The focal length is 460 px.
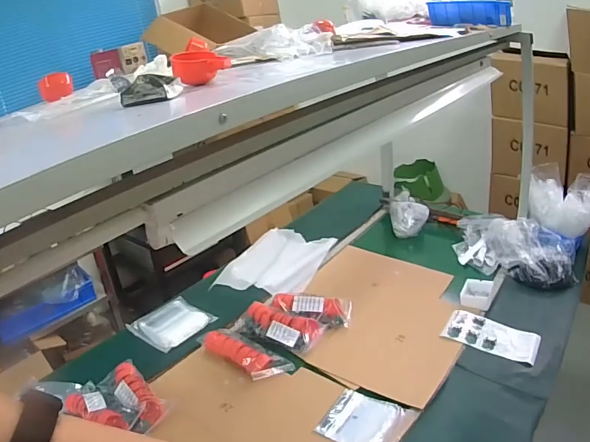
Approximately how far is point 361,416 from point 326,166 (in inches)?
27.63

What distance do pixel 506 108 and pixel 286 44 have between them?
210.6 centimetres

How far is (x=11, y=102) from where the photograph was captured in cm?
215.9

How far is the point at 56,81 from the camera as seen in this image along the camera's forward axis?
2.371 feet

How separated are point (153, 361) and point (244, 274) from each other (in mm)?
516

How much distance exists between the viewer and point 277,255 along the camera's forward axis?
5.756 feet

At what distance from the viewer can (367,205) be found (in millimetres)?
2042

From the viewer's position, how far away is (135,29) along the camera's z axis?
2.628 meters

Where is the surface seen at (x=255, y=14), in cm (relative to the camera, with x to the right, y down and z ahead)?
(-19.4, -135.2, 281.8)

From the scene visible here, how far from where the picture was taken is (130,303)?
270.6cm

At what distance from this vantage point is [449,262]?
1.656 metres

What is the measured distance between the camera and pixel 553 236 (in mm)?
1482

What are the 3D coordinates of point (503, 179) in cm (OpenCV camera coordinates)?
(129.1, -26.0, 260.4)

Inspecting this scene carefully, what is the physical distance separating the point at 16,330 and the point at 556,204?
255.3 centimetres

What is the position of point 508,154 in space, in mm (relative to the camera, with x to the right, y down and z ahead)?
(1296, -395, 2524)

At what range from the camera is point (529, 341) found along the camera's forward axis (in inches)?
48.16
